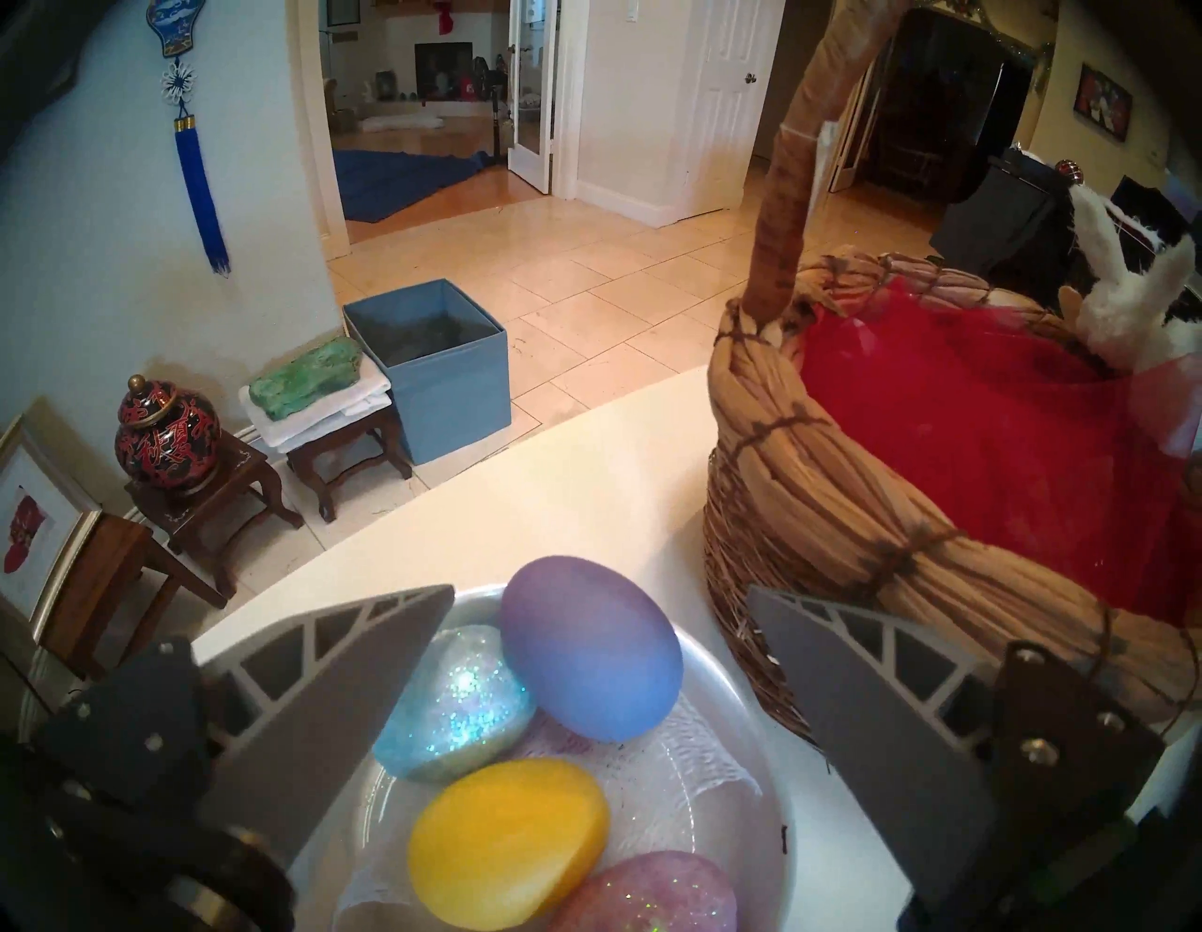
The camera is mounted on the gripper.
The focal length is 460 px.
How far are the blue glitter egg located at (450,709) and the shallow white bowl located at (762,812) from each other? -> I get 87 millimeters.
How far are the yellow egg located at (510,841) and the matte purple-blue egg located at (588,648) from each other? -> I get 49 millimeters.
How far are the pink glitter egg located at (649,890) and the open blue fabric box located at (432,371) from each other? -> I get 1124 millimeters.
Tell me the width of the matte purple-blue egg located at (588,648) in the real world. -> Probably around 52 millimeters.
